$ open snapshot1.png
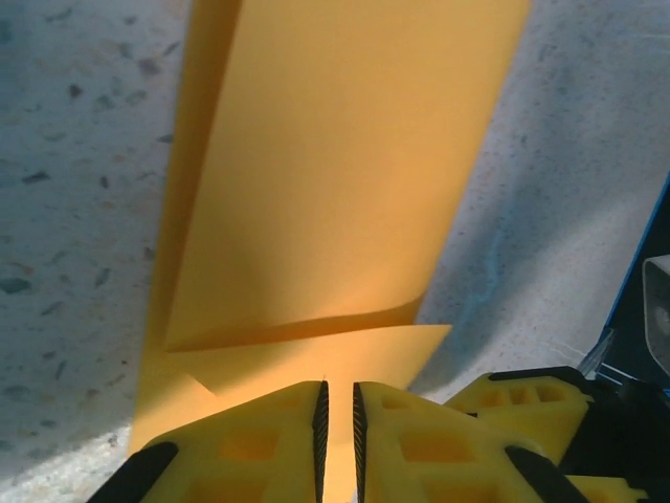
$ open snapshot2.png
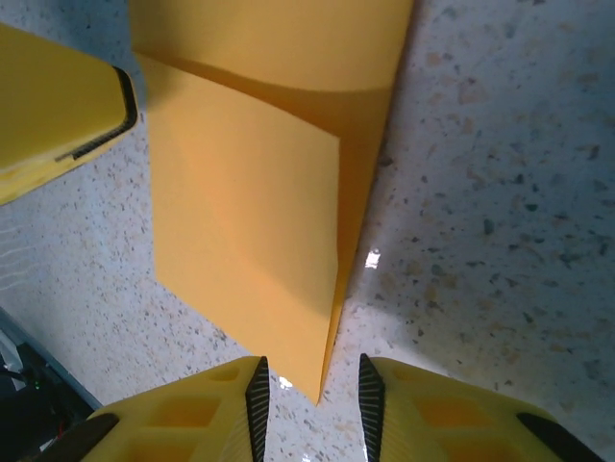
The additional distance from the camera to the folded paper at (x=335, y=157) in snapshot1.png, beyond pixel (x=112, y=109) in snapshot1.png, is 1.4in.
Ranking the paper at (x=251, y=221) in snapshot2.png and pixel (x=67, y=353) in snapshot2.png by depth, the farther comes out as pixel (x=67, y=353) in snapshot2.png.
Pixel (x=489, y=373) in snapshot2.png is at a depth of 3.5in.
